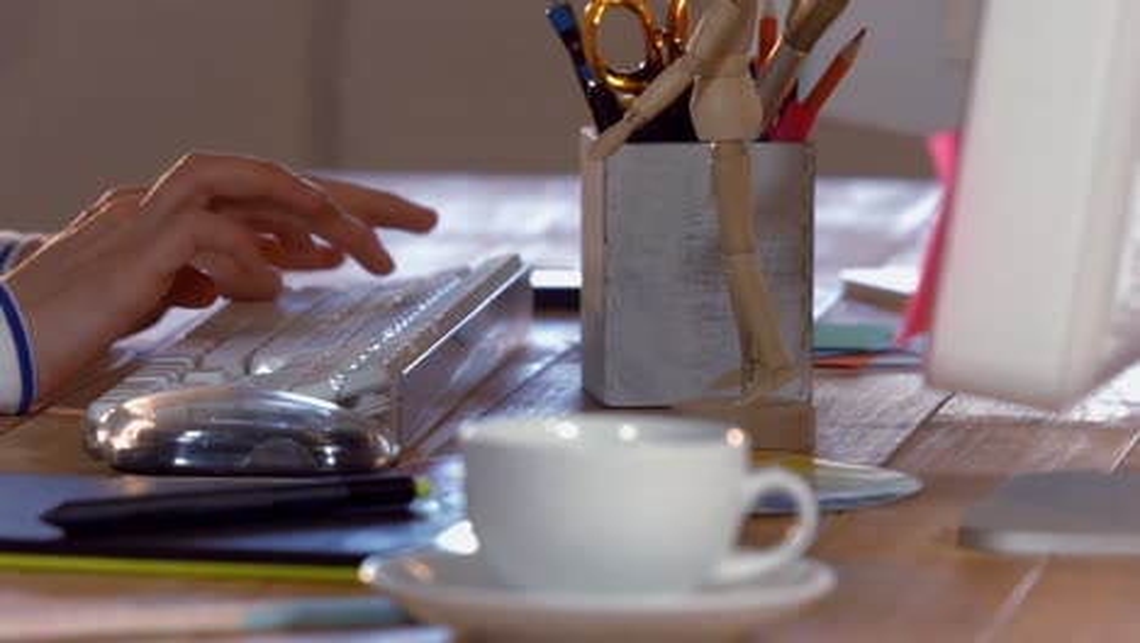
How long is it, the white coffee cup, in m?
around 0.11 m

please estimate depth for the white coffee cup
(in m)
around 1.14 m

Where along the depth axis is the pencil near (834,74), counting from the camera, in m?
around 1.65 m

